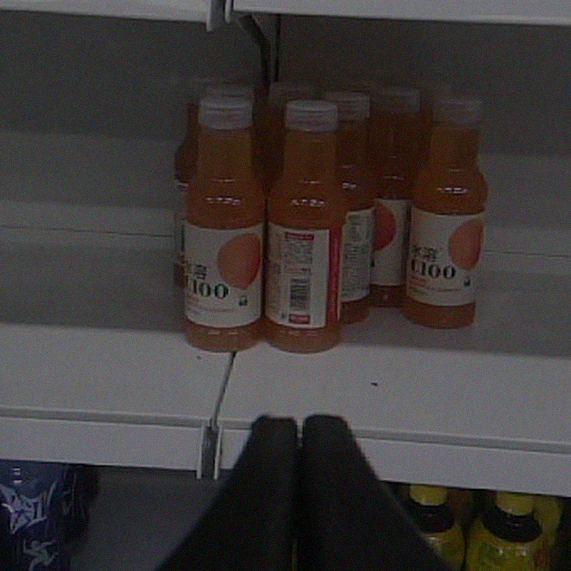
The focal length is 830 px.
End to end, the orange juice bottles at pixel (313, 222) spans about 19.8 centimetres.
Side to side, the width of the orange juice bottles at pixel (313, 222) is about 5.8 centimetres.
